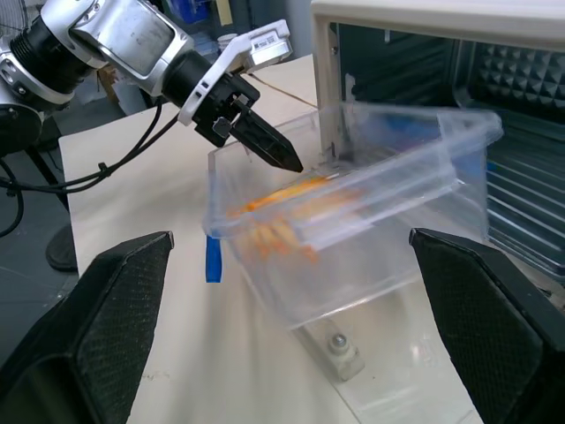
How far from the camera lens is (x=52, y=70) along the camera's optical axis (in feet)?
0.952

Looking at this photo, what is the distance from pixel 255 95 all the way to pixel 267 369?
213 millimetres

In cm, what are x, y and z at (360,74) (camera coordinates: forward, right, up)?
(33.4, 8.1, 13.1)

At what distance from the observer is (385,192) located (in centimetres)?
17.1

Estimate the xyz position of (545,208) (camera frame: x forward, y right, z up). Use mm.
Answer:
(269, 211, 1)

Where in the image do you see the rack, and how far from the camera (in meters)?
(521, 213), 0.269 meters

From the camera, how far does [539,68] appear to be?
355 millimetres

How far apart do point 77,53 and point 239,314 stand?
25.1cm

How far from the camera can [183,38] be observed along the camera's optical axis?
0.906 ft

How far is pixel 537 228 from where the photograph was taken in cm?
25.6

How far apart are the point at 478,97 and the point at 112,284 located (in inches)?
18.66

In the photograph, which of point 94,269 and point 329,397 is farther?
point 329,397

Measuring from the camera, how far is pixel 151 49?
272 mm

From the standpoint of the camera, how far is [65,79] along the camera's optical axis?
11.87 inches

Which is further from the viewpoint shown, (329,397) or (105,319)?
(329,397)

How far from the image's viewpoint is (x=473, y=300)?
72 millimetres

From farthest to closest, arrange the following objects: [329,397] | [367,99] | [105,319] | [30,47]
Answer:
[367,99] → [30,47] → [329,397] → [105,319]

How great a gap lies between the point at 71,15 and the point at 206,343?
0.271 m
